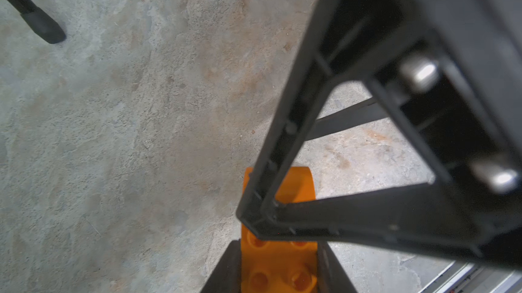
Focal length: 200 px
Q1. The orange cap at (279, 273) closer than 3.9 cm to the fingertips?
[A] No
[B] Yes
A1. [B]

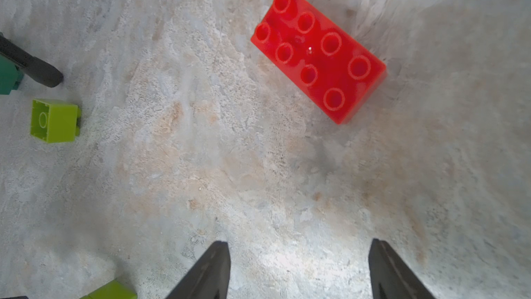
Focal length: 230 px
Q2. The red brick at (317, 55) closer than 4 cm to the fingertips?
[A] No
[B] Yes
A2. [A]

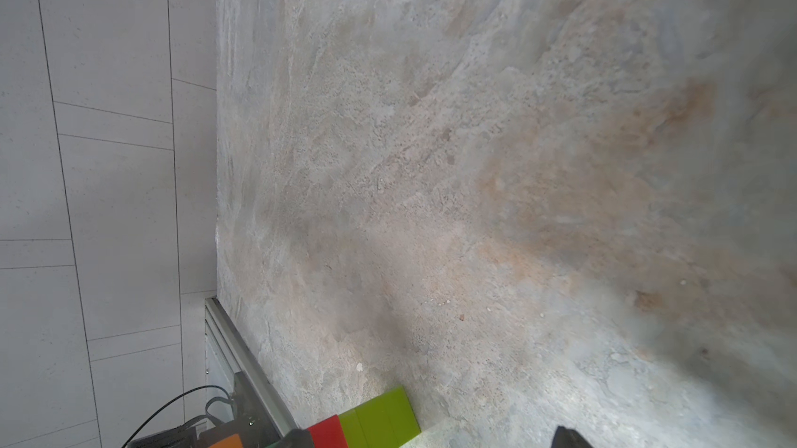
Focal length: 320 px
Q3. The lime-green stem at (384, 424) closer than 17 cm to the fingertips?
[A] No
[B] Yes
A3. [B]

